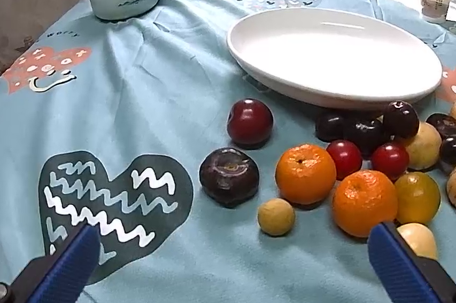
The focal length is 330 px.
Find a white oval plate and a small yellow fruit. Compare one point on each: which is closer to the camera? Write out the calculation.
White oval plate: at (332, 59), depth ≈ 39.0 cm
Small yellow fruit: at (275, 215), depth ≈ 21.0 cm
Comparison: 21.0 < 39.0
Answer: small yellow fruit
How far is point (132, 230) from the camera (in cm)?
22.4
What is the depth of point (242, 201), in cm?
24.4
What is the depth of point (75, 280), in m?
0.09
